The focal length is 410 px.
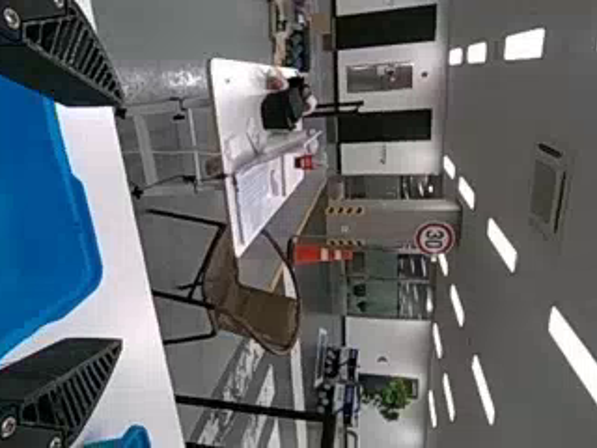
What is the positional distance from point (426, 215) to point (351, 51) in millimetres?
3977

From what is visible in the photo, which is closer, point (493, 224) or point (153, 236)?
point (153, 236)

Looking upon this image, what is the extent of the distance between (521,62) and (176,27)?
412.5 cm

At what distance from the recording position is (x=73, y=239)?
413mm

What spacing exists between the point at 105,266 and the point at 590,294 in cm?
374.4

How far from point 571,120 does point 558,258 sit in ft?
4.000

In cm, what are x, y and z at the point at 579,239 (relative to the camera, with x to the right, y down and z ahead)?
(229.0, 13.0, 344.5)

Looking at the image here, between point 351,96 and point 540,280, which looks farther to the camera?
point 351,96

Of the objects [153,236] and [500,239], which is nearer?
[153,236]

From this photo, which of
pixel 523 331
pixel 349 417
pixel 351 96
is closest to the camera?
pixel 523 331

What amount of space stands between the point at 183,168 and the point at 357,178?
830.2cm

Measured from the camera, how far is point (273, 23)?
445.0 centimetres

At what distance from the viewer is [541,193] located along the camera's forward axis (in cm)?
406.1

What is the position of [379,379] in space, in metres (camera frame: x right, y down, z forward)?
(1.889, 3.675, 9.646)

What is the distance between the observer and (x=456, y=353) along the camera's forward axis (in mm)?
8244

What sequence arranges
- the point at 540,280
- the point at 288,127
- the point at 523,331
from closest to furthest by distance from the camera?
1. the point at 288,127
2. the point at 540,280
3. the point at 523,331

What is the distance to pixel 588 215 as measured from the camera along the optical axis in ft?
10.805

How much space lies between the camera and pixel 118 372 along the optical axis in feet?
1.930

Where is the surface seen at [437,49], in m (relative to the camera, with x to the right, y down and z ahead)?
(2.909, -3.685, 8.666)

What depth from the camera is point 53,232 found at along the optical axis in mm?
411

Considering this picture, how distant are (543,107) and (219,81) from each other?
4098 mm

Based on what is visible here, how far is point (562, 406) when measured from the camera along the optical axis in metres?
3.716

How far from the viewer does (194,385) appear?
258.7 centimetres
